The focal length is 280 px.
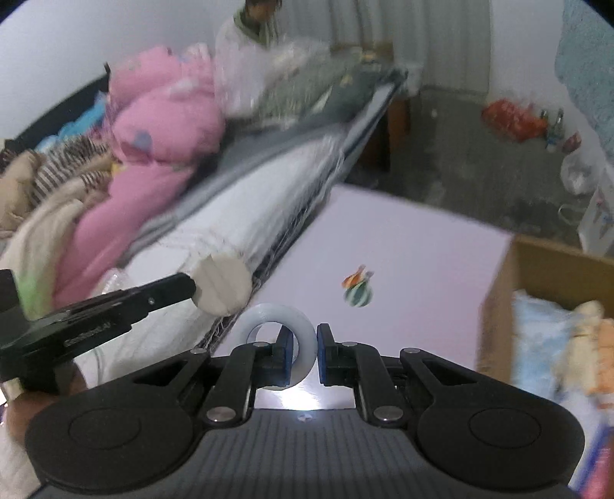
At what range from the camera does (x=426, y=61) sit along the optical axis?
1849mm

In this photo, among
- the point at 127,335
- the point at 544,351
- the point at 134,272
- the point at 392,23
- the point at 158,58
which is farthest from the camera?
the point at 392,23

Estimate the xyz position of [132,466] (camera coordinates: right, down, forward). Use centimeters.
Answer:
(-3.4, 3.8, 3.8)

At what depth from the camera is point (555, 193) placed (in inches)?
39.42

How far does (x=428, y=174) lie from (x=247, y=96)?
0.978 m

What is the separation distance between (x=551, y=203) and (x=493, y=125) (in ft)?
2.721

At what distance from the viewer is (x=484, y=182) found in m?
1.140

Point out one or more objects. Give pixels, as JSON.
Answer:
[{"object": "cream disc", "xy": [223, 286]}, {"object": "white ring", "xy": [307, 347]}]

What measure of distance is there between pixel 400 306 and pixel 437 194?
3.244ft

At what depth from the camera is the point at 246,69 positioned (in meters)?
0.519

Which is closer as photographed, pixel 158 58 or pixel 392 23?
pixel 158 58

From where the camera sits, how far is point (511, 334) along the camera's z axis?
161mm

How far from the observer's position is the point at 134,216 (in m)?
0.377

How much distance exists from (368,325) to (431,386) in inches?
9.41

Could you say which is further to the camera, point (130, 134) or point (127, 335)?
point (130, 134)

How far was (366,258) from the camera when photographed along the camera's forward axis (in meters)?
0.365

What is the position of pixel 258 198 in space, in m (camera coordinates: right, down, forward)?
(-0.071, -0.094, 0.390)

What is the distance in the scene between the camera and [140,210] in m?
0.385
